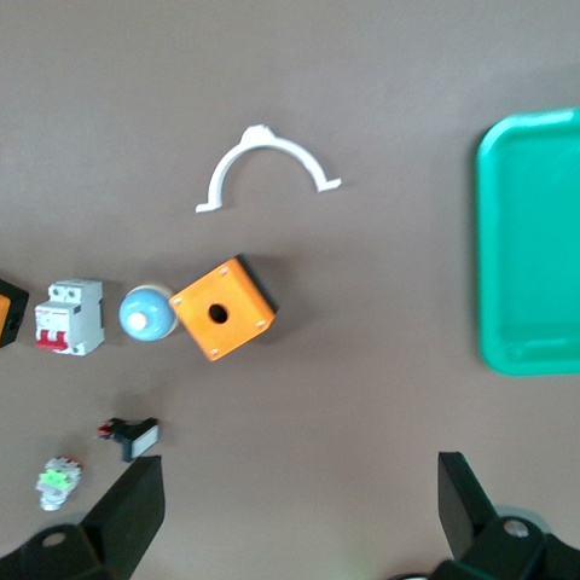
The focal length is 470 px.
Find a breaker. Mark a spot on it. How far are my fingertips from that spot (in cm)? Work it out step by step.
Where the fingertips would meet: at (300, 462), depth ≈ 16.4 cm
Breaker: at (69, 320), depth ≈ 47.9 cm
Forward = object depth - fingertip depth = 47.9 - 16.4 = 31.5 cm
Right of the fingertips ≈ -25.9 cm
Down from the fingertips ≈ -3.0 cm
Distance = √(forward² + right² + down²) = √(31.5² + (-25.9)² + (-3.0)²) = 40.9 cm
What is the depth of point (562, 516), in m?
0.566
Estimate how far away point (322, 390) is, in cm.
54.7
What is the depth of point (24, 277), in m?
0.539
